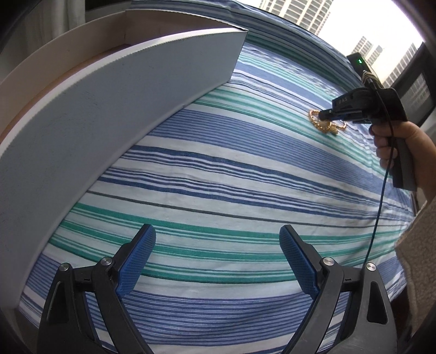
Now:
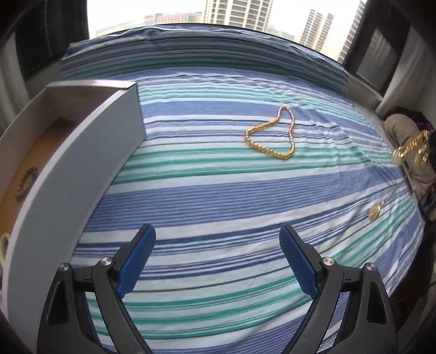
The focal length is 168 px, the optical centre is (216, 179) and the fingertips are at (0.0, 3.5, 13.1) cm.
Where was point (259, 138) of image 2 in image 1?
[318, 119]
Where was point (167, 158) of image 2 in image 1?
[251, 102]
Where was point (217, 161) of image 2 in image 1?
[291, 121]
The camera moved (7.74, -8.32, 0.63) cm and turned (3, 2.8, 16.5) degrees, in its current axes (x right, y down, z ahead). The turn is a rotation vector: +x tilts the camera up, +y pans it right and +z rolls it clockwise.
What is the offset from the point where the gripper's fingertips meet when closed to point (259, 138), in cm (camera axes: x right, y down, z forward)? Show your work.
In image 1: (318, 119)
Lens distortion: too large to triangulate
Depth ~ 28.4 cm
Right of the camera ~ 7.5 cm
Down from the camera ~ -7.4 cm
Offset = (right, down, depth) - fingertips = (7.5, -7.4, 28.4) - (0.0, 3.5, 13.1) = (7.5, -10.9, 15.3) cm
Between the fingers? no
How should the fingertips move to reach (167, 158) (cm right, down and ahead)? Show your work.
In image 1: (251, 102)
Lens distortion: small
Corrected for the turn = (251, 102) rotated by (-3, -2.8, -16.5) degrees = (221, 107)
Shift in x = 221 - 167 = 54 px
Pixels from centre = 221 - 216 = 5 px
Depth = (focal length * move right - pixels from centre * move ahead) / shift = (168 * 7.74 - 5 * 0.63) / 54 = (1300.32 - 3.15) / 54 = 1297.17 / 54 = 24.0 cm
Right of the camera ~ -7.2 cm
Down from the camera ~ -3.2 cm
Offset = (right, down, depth) - fingertips = (-7.2, -3.2, 24.0) - (0.0, 3.5, 13.1) = (-7.2, -6.7, 10.9) cm
Between the fingers? no
